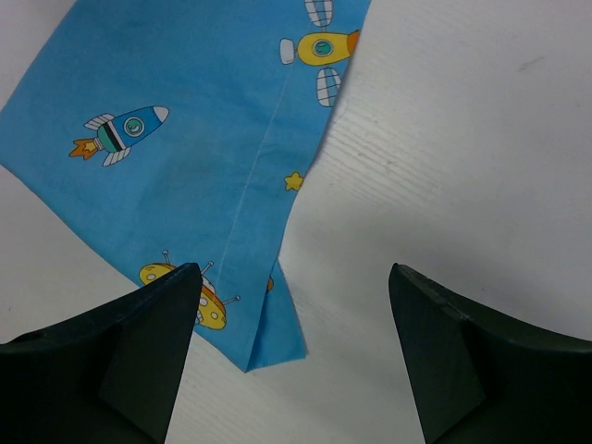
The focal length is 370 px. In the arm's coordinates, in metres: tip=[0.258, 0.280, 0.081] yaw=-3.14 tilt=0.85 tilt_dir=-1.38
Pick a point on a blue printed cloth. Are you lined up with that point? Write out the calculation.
Blue printed cloth: pixel (165, 122)
Spot straight below the gripper: (320, 252)
Error right in the image ≈ -0.101 m
Error up in the image ≈ 0.083 m
Image right, in the arm's axes = (cos(yaw), sin(yaw)) = (cos(-3.14), sin(-3.14)) = (-1.000, -0.002)
Image up, in the arm's axes = (-sin(yaw), cos(yaw)) = (0.002, -1.000)
Move = error right × image right + error up × image up = -0.101 × (-1.000, -0.002) + 0.083 × (0.002, -1.000) = (0.101, -0.083) m
New position = tip + move = (0.258, 0.280) + (0.101, -0.083) = (0.359, 0.197) m
Distance to move = √(0.101² + (-0.083)²) = 0.131 m
Lined up (within 0.02 m)? 0.131 ≥ 0.02, so no
